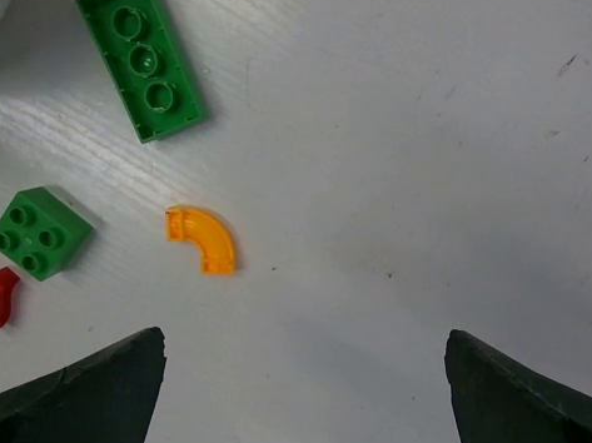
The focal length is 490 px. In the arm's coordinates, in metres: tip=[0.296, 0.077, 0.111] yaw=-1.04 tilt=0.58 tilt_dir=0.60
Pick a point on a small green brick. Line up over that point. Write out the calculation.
Small green brick: pixel (39, 232)
Going straight down, the gripper lands at: (321, 257)
Gap right in the image ≈ -0.130 m
Gap up in the image ≈ 0.017 m
Image right, in the arm's axes = (cos(yaw), sin(yaw)) = (cos(-1.04), sin(-1.04)) = (0.506, -0.862)
Image up, in the arm's axes = (-sin(yaw), cos(yaw)) = (0.862, 0.506)
Move = gap right · image right + gap up · image up = -0.130 · (0.506, -0.862) + 0.017 · (0.862, 0.506) = (-0.051, 0.121) m
Target = tip + move = (0.296, 0.077) + (-0.051, 0.121) = (0.245, 0.198) m
Length of the move = √((-0.051)² + 0.121²) = 0.131 m
Lined up before the move (within 0.02 m)? 0.131 ≥ 0.02, so no
